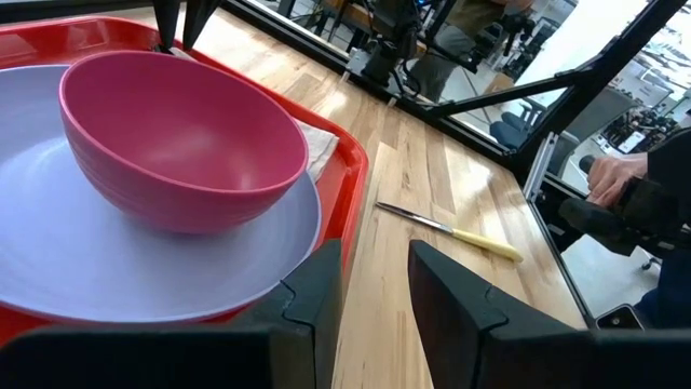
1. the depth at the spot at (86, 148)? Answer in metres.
I'd estimate 0.179 metres.
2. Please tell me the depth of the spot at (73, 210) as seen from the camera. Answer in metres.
Somewhere near 0.234 metres.
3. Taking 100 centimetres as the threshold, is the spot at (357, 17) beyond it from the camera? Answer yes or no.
yes
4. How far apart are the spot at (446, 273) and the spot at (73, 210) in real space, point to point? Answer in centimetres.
Around 25.9 centimetres.
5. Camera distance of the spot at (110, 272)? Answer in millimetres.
About 215 millimetres from the camera.
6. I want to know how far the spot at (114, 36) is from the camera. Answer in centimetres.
Its depth is about 41.6 centimetres.
